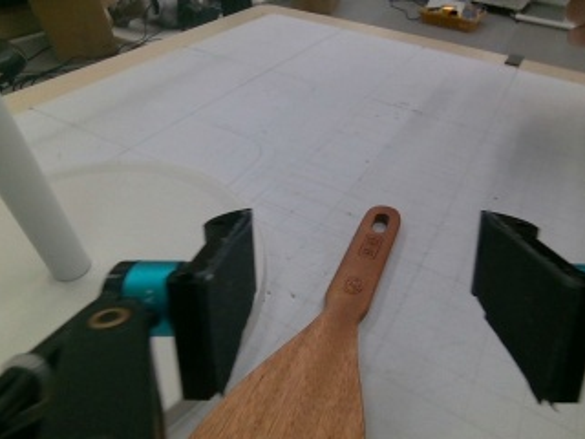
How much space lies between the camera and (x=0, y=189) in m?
0.18

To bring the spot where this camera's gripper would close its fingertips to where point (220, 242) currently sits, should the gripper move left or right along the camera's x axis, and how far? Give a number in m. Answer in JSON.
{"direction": "left", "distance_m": 0.035}

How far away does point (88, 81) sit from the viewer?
1.444 feet

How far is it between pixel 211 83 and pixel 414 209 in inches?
10.78

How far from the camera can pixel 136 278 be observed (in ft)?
0.26

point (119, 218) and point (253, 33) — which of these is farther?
point (253, 33)

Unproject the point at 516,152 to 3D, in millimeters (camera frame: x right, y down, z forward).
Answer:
(203, -60, 341)

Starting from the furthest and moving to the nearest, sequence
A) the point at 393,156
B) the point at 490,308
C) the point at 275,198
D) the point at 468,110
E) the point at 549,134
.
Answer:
the point at 468,110
the point at 549,134
the point at 393,156
the point at 275,198
the point at 490,308

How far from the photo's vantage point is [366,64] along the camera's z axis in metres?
0.49

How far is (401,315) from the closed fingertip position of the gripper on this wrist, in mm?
120

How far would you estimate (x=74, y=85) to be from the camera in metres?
0.43

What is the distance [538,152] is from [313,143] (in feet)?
0.67

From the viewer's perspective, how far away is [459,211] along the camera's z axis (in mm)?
280

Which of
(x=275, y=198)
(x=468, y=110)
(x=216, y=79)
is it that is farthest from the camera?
(x=216, y=79)

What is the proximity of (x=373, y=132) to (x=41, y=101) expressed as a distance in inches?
12.62

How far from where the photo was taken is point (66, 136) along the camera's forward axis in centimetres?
35.4

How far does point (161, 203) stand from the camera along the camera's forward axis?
270 millimetres

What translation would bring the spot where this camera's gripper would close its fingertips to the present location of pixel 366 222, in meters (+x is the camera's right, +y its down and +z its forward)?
(0.030, -0.006, 0.149)

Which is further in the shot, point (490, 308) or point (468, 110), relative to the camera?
point (468, 110)

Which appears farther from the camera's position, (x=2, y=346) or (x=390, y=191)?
(x=390, y=191)

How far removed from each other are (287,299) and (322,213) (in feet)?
0.25

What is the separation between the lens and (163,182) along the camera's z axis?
0.29 meters

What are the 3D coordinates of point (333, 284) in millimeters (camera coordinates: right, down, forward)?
(24, 36, 222)

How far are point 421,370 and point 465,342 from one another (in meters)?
0.03

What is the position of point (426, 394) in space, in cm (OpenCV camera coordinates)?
(6.4, 8.3, 18.3)

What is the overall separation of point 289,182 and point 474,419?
0.20 m

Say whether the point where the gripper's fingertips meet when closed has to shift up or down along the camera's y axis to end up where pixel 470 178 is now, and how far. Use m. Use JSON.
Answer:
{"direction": "up", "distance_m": 0.041}
